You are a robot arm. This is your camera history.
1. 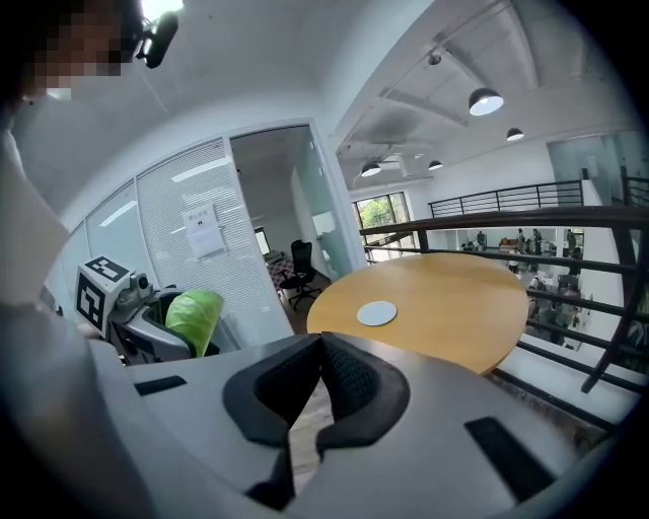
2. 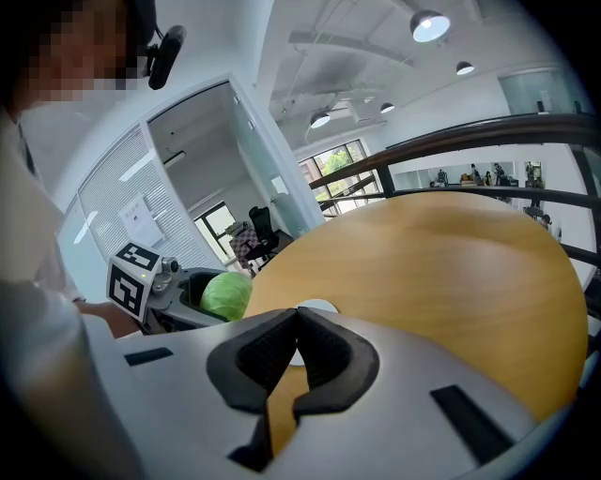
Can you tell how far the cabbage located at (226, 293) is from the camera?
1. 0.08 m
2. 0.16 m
2
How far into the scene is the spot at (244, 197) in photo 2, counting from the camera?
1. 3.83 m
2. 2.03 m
1
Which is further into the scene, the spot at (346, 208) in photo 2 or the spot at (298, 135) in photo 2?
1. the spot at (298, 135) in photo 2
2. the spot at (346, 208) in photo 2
2
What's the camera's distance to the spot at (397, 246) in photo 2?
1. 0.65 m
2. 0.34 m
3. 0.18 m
2
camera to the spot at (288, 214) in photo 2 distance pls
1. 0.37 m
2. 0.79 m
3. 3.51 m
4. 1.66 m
4
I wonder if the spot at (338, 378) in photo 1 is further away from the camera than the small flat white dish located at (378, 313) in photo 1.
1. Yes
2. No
2
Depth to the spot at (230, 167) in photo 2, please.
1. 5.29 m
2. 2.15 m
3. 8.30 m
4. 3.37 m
4
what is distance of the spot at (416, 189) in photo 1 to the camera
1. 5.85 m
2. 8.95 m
1
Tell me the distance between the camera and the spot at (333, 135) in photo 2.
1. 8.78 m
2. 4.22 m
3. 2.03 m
2
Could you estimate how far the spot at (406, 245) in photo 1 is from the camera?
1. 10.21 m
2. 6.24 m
2
